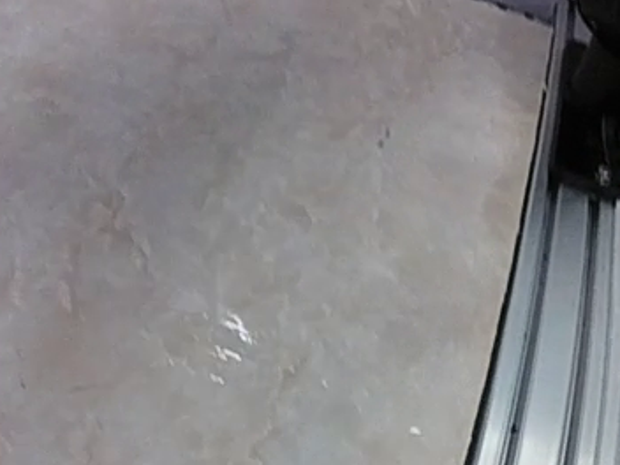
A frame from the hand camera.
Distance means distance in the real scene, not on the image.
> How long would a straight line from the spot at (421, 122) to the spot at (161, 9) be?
0.234 m
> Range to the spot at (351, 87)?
0.430 m
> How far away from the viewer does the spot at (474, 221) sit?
0.356 m
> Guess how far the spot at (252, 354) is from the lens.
0.285 m
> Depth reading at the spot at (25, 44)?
0.437 m
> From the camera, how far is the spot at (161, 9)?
0.478 m
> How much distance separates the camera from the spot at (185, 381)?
0.273 m
